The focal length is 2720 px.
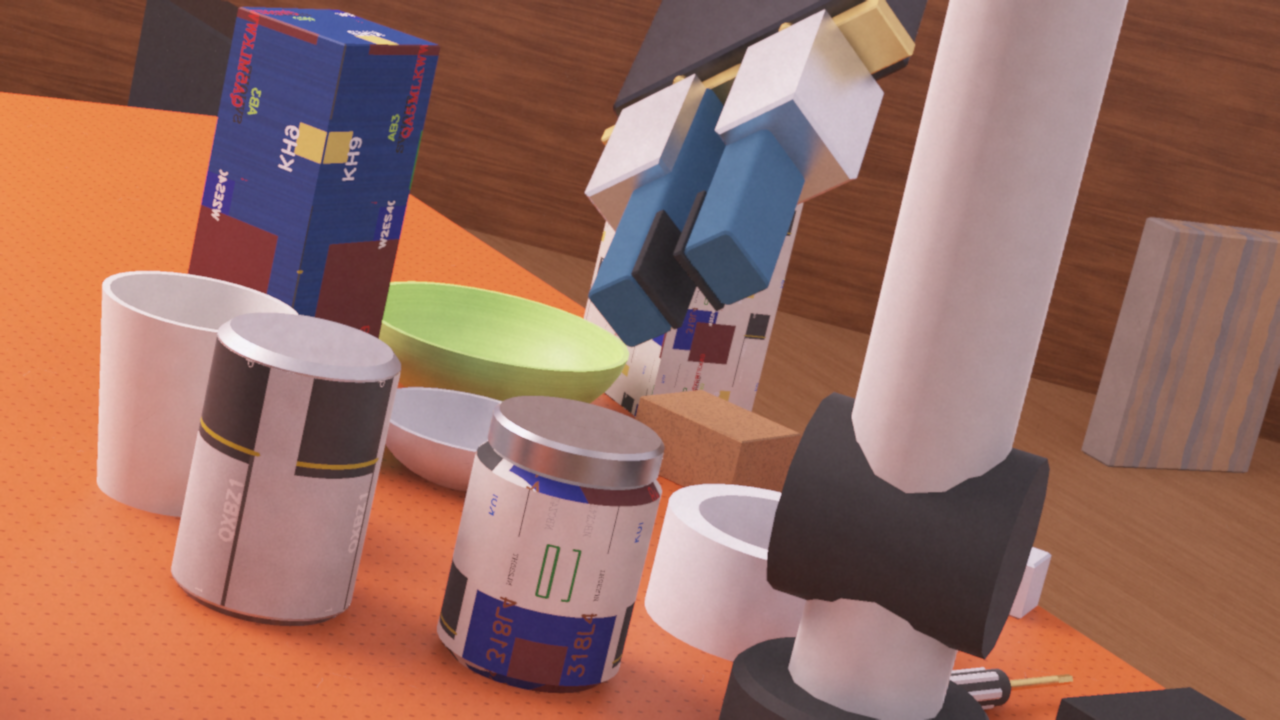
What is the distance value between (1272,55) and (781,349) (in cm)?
95.9

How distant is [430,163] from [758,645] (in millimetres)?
3801

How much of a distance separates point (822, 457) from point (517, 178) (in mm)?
3818

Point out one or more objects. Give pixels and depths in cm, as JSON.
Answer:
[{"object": "cup", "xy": [159, 379], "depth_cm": 114.9}, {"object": "box", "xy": [314, 161], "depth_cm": 125.0}]

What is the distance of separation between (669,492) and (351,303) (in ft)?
0.631

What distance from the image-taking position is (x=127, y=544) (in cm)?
113.0

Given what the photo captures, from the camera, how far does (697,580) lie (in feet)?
3.816

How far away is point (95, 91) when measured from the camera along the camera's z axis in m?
4.909

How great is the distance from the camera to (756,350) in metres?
1.496

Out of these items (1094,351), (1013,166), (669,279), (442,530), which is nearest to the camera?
(669,279)

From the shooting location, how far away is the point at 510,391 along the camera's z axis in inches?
54.25

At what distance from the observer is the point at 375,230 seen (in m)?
1.299

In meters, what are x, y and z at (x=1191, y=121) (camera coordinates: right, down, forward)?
(0.931, -0.403, 4.593)

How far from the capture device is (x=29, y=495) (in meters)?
1.159

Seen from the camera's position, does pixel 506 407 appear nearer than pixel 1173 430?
Yes

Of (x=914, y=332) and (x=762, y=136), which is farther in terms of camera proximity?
(x=914, y=332)

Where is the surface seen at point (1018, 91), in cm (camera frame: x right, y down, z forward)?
(13.3, -9.4, 95.6)

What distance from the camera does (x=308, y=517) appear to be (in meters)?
1.067
